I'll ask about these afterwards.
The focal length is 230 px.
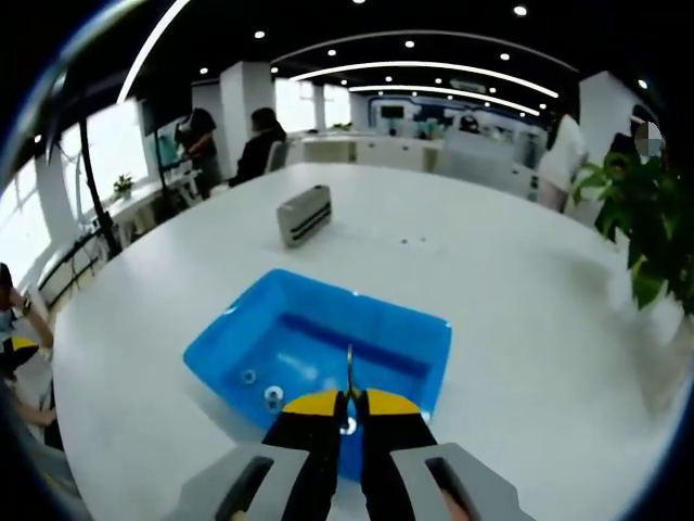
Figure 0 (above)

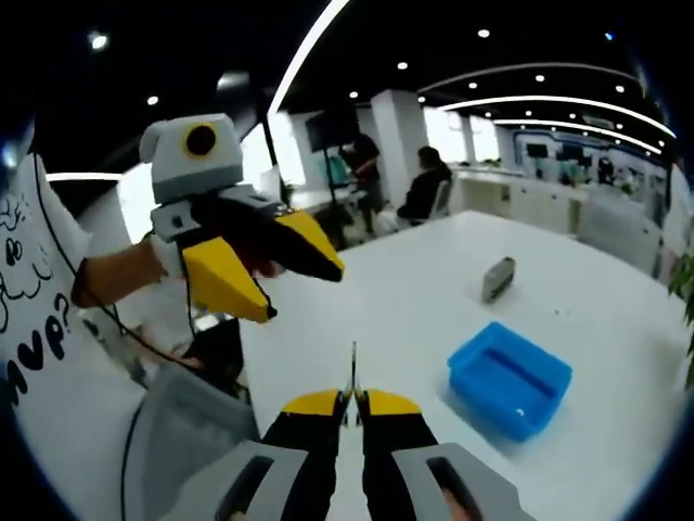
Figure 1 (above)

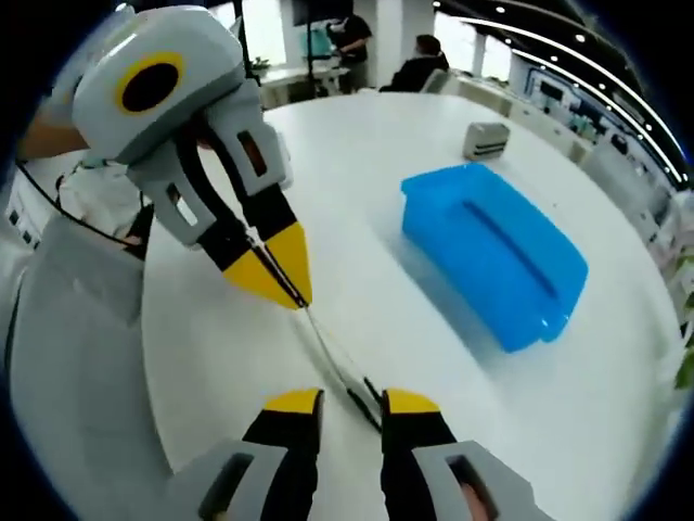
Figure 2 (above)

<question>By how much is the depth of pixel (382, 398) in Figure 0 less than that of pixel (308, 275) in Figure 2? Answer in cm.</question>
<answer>3.6 centimeters.</answer>
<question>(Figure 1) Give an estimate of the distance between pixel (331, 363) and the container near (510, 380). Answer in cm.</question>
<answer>About 30.6 centimeters.</answer>
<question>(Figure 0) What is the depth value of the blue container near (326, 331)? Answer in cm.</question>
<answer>About 21.2 centimeters.</answer>
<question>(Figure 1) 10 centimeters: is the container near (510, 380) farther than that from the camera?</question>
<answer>Yes.</answer>
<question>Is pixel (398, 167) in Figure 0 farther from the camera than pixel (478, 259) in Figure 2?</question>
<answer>Yes.</answer>
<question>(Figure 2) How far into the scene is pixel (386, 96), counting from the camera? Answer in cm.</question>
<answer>About 57.7 centimeters.</answer>
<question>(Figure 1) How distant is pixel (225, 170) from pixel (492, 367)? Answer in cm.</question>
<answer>About 42.3 centimeters.</answer>
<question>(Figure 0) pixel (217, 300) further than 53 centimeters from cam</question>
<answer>No.</answer>
